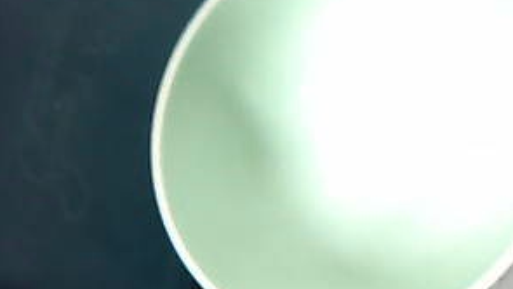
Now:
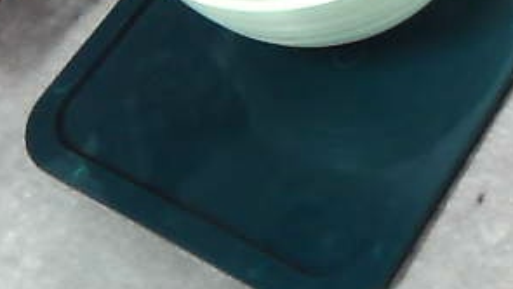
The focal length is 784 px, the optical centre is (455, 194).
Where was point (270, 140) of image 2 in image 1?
out of view
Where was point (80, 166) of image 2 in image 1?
out of view
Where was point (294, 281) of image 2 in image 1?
out of view
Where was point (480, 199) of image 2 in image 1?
out of view
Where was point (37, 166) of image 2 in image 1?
out of view
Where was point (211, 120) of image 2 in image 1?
out of view
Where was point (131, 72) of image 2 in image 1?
out of view
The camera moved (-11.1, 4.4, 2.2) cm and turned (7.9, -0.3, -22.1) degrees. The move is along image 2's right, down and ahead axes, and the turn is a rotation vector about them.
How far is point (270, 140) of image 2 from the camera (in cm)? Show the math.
Match in image 1: out of view, so can't triangulate
Estimated depth ≈ 29.2 cm
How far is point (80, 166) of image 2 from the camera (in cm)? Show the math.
Match in image 1: out of view, so can't triangulate
Estimated depth ≈ 29.5 cm
